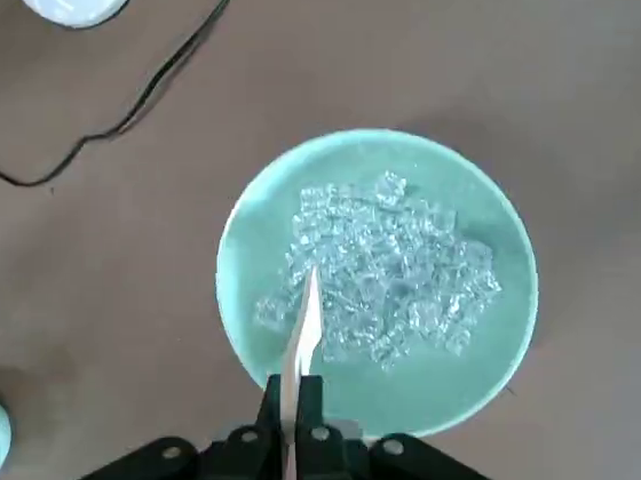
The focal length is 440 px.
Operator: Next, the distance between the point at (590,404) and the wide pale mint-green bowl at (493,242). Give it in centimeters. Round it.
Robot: 18
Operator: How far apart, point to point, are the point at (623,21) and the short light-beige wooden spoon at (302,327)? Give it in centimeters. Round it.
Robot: 31
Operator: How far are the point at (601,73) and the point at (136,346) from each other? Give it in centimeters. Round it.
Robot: 46
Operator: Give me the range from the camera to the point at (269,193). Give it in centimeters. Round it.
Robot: 29
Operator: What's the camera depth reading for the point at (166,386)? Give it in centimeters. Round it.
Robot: 44
